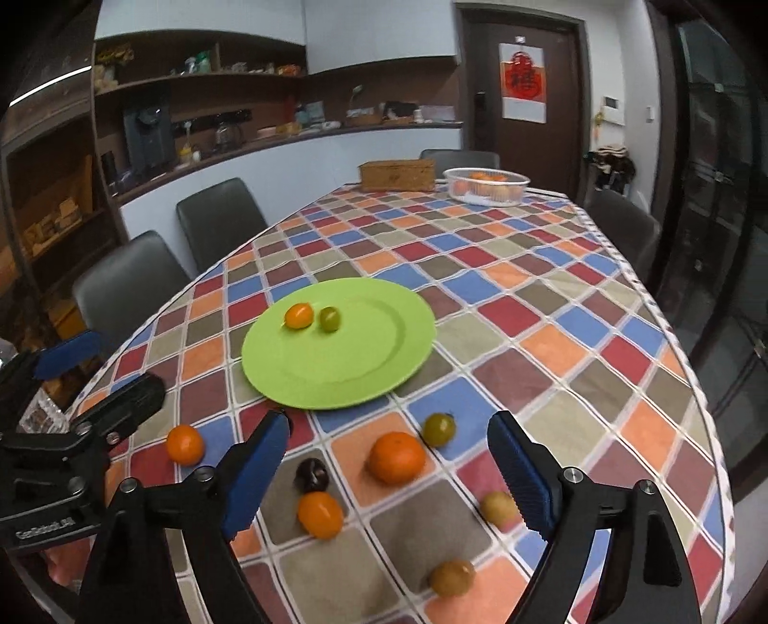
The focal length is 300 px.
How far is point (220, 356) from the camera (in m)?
0.335
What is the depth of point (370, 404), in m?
0.267
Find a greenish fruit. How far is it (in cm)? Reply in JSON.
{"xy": [439, 428], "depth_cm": 21.8}
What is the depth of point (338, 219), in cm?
71.0
